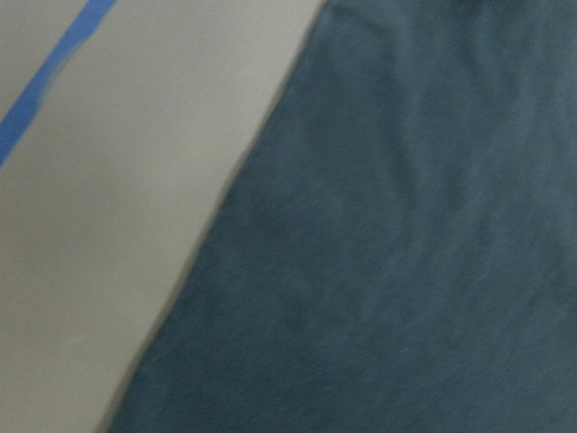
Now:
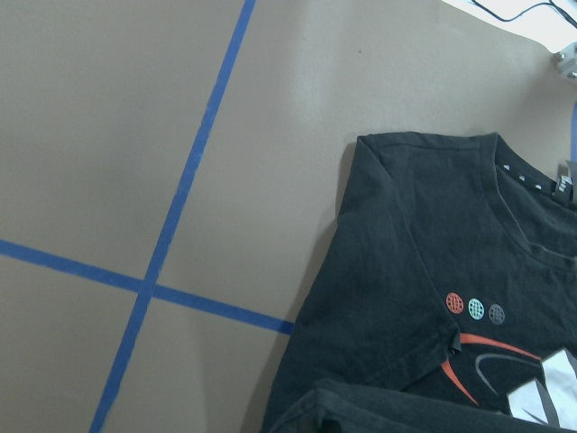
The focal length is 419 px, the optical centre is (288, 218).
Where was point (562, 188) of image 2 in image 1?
out of view
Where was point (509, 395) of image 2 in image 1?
out of view
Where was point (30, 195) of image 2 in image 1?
out of view
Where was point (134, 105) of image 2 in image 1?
out of view
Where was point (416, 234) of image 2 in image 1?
out of view
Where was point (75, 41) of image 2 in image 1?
out of view
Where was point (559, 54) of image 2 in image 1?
out of view
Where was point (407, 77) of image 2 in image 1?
out of view
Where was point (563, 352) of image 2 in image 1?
out of view
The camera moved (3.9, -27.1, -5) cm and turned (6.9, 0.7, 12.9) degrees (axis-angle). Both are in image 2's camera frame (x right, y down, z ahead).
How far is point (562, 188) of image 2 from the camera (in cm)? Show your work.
Same point in image 1: out of view, so can't triangulate
Depth ≈ 45.5 cm
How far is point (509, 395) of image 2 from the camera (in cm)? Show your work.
Same point in image 1: out of view, so can't triangulate
Depth ≈ 37.4 cm
